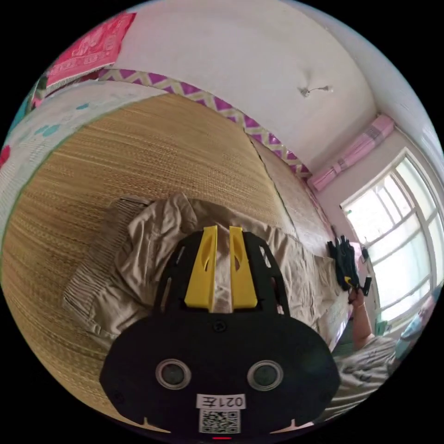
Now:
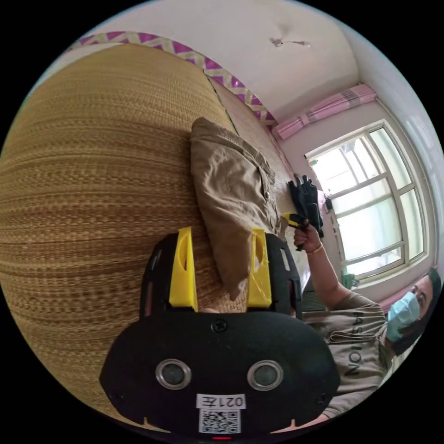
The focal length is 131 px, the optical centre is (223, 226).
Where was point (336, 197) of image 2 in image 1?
[373, 244]
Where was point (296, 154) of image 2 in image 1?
[331, 205]
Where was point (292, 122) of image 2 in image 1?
[326, 173]
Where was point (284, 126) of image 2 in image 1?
[319, 178]
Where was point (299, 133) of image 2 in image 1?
[332, 183]
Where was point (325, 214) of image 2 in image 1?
[362, 265]
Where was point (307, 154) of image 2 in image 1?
[342, 203]
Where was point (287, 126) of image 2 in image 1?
[322, 178]
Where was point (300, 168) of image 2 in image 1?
[337, 219]
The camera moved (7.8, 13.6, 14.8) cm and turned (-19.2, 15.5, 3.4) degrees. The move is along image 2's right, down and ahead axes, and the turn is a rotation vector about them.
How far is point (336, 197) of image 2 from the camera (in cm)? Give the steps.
In image 1: (373, 244)
Lens distortion: too large to triangulate
Depth ≈ 165.7 cm
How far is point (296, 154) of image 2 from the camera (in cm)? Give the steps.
In image 1: (331, 205)
Lens distortion: too large to triangulate
Depth ≈ 194.0 cm
